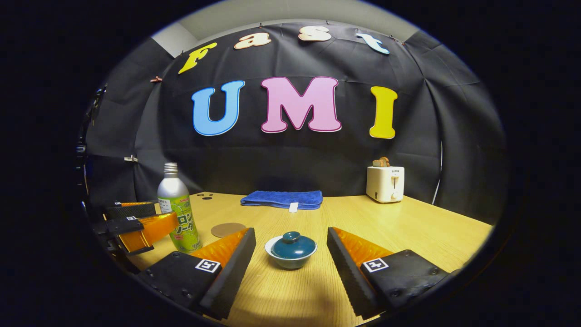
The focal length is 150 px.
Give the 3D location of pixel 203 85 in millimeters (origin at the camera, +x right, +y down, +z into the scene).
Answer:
(-498, -527, 586)

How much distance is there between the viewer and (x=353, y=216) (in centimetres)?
42.8

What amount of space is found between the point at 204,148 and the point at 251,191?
1.246 ft

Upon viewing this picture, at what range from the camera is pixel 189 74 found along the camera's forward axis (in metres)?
0.56

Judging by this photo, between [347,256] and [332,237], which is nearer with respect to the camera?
[347,256]

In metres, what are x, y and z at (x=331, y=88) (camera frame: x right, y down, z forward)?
(0.188, -0.423, 0.576)

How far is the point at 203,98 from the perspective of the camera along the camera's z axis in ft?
1.97

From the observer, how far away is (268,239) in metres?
0.30

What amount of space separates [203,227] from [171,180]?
228 millimetres

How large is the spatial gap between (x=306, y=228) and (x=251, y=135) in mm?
522

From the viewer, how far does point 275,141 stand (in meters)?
0.67

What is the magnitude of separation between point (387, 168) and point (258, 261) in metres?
0.58

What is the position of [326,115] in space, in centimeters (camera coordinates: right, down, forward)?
(16.2, -27.2, 61.6)

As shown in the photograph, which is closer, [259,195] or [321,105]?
[321,105]

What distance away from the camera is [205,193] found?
0.76m

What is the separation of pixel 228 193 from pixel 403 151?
102.3 cm

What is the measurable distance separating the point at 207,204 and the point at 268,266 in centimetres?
50.8

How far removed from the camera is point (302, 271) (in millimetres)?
180

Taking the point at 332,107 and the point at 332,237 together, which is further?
the point at 332,107

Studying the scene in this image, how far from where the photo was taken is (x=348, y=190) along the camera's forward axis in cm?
71.6

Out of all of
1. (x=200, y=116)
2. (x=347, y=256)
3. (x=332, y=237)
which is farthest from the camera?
(x=200, y=116)

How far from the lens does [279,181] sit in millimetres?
724

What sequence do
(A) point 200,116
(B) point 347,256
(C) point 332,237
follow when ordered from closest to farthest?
(B) point 347,256 → (C) point 332,237 → (A) point 200,116
